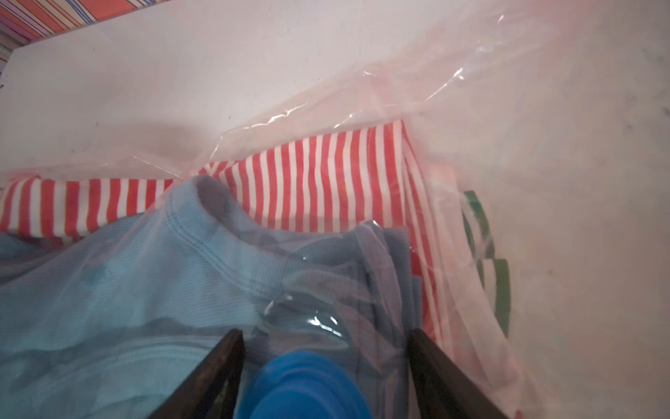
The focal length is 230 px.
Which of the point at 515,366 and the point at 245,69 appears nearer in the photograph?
the point at 515,366

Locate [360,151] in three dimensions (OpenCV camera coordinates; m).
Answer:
(0.023, -0.036, 0.154)

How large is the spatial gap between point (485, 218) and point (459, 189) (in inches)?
0.85

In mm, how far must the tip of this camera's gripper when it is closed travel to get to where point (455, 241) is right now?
92

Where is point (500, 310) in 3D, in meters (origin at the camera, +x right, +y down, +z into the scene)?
(0.091, 0.049, 0.122)

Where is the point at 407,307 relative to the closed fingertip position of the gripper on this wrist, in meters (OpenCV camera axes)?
(0.038, -0.008, 0.014)

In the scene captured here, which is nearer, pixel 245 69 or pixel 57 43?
pixel 245 69

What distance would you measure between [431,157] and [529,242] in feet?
0.23

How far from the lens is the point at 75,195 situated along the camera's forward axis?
15.3 cm

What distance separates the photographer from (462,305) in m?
0.13

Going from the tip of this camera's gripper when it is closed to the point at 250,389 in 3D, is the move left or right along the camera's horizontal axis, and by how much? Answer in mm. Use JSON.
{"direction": "left", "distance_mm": 27}

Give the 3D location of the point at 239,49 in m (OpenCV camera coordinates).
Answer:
(-0.089, -0.154, 0.243)

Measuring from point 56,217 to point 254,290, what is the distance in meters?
0.14

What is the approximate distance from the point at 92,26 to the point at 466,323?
59.6 cm

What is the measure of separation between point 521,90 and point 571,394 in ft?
0.51

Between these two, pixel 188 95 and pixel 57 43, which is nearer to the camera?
pixel 188 95

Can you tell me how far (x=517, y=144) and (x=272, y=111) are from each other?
0.18m

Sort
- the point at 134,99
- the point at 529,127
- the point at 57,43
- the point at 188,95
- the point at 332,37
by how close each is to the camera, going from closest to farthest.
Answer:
the point at 529,127
the point at 332,37
the point at 188,95
the point at 134,99
the point at 57,43

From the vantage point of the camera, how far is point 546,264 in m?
0.12

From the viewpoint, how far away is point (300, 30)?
225 millimetres

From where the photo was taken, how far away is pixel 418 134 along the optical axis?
0.16 meters

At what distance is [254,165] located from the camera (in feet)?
0.56

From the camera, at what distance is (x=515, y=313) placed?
0.12 m

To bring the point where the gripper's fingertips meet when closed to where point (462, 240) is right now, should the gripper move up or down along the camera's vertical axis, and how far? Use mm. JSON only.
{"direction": "up", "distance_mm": 34}

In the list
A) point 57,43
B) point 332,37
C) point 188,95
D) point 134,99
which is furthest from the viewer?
point 57,43

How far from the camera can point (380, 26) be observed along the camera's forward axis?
0.20 meters

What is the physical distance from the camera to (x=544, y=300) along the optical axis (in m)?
0.12
